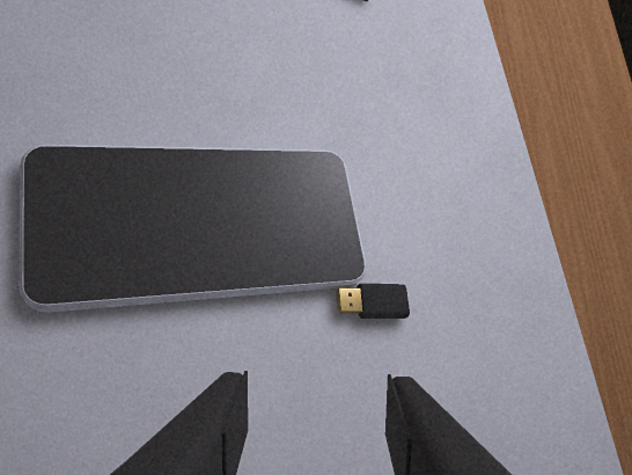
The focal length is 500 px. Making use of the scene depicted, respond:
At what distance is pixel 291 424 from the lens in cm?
22.8

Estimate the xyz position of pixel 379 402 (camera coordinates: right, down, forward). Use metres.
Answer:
(0.031, 0.081, 0.246)

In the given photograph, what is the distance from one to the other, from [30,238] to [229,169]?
95mm

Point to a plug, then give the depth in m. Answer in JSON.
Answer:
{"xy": [374, 300], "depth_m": 0.256}

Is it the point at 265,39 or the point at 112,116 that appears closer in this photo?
the point at 112,116

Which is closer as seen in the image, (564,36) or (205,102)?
(205,102)

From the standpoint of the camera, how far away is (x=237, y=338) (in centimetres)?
23.4

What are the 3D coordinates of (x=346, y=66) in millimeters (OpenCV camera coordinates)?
(19, -107, 317)

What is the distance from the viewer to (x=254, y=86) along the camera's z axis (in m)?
0.29

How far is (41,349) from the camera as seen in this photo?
205mm

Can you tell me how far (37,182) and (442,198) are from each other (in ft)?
0.71

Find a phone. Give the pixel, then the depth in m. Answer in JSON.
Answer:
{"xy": [182, 225], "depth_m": 0.236}

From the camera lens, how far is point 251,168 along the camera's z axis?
25.9 centimetres

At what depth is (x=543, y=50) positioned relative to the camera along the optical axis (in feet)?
1.29

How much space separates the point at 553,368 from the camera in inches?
11.39

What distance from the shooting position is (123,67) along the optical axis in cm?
26.4

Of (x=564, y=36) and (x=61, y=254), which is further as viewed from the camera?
(x=564, y=36)

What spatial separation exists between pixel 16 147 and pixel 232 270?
114 millimetres

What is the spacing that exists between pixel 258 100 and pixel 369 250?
0.11 m
